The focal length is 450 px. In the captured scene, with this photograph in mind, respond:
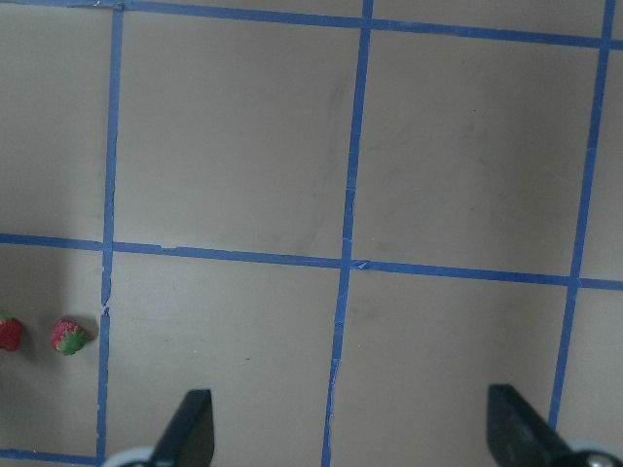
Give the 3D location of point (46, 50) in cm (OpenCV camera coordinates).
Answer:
(-26.0, -18.0, 43.8)

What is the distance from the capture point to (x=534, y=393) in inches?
18.90

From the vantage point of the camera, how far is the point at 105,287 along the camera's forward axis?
466 millimetres

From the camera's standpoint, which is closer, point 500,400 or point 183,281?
point 500,400

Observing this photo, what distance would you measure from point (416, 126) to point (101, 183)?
319mm

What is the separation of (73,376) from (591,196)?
0.567 metres

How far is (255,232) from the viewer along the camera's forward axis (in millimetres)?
460

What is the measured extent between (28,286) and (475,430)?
0.494 m

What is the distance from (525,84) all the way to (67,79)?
1.471 ft

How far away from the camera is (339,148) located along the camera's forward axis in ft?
1.476

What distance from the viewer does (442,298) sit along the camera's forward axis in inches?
18.42

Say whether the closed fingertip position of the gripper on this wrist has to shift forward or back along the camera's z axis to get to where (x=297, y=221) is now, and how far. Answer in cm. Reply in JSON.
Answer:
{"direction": "forward", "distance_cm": 29.8}

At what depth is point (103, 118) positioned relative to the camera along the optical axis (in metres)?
0.446

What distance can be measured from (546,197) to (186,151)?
14.34 inches

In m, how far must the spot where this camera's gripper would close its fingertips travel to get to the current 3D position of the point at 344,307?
0.310

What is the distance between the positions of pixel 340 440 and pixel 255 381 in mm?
112

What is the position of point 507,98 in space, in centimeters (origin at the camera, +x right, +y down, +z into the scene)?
(19.2, -13.4, 44.4)

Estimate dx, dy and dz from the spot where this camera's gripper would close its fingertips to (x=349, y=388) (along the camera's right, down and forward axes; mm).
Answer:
(27, 105, 319)

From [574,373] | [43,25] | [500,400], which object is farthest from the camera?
[574,373]

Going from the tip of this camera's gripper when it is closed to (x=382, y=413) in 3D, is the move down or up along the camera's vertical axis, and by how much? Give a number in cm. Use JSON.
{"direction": "down", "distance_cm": 13.4}

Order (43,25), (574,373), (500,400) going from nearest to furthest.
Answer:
(500,400), (43,25), (574,373)

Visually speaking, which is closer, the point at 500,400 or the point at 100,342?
the point at 500,400

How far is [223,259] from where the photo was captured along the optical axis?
0.463m

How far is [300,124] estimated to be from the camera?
0.447 metres

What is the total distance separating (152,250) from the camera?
46.1 cm

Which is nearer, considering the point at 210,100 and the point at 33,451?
the point at 210,100

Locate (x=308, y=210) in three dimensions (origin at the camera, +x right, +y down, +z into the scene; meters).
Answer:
(-0.005, -0.025, 0.457)
